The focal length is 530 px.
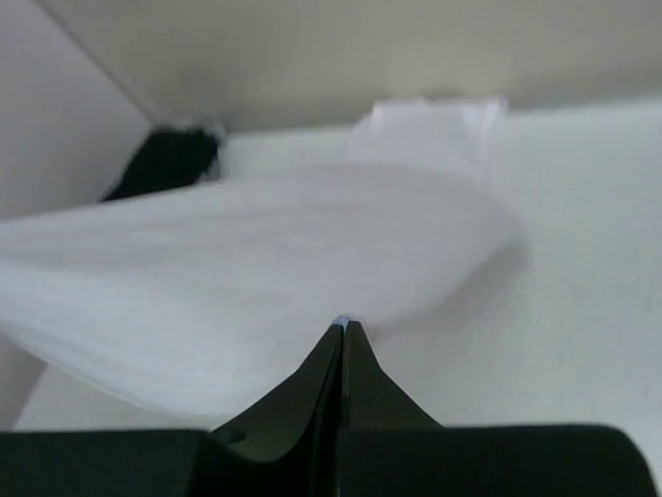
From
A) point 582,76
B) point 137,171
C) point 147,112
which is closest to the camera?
point 582,76

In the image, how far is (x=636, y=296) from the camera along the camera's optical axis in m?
0.457

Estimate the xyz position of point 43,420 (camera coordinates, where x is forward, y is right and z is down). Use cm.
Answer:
(72.2, -39.1, 23.4)

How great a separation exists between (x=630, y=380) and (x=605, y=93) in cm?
34.8

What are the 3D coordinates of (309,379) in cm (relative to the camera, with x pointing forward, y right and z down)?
(10.2, -0.4, 2.6)

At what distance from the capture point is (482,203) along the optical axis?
581 mm

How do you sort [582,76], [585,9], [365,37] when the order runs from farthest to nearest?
[365,37], [582,76], [585,9]

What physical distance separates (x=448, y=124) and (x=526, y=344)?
32.2cm

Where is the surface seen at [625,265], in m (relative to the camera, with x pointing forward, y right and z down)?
(0.476, 0.278, 0.016)

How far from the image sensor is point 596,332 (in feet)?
1.495

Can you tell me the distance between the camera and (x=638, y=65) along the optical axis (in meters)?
0.564

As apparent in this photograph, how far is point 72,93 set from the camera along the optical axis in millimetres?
876

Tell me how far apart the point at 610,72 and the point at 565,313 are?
300mm

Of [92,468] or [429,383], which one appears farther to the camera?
[429,383]

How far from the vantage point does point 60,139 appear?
860 mm

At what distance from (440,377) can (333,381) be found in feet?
1.381

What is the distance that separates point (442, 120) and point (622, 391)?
1.321ft

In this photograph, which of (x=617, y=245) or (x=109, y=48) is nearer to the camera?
(x=617, y=245)

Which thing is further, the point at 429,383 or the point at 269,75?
the point at 269,75

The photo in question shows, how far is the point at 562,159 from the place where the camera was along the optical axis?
0.573 m

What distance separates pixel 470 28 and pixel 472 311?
1.062 ft

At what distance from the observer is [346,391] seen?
3.77 inches

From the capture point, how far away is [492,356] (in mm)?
488
